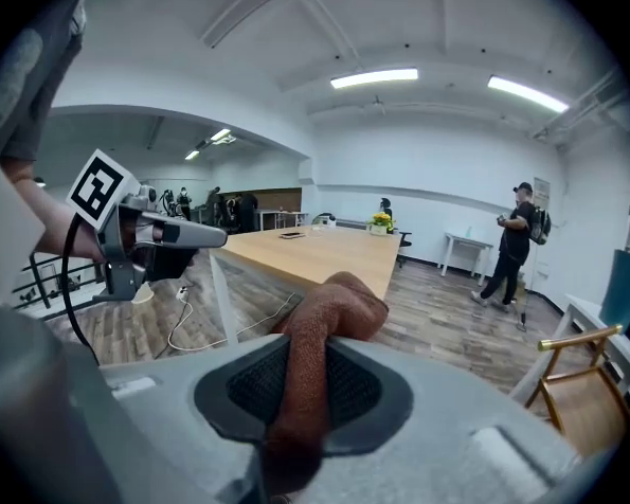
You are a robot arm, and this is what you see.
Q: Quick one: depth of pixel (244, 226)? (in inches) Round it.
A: I'd say 158in.
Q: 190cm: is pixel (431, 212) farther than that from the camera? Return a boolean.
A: True
